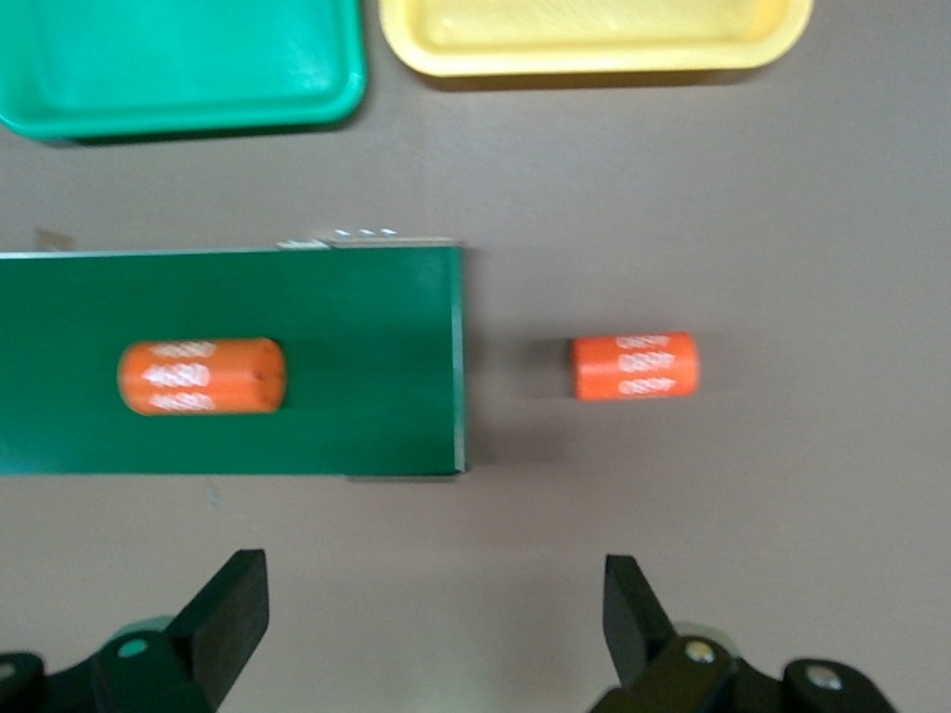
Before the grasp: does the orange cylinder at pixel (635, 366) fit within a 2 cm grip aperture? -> no
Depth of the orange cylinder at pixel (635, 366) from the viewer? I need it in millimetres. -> Approximately 381 mm.
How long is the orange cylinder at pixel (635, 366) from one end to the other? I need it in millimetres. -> Around 83 mm long.
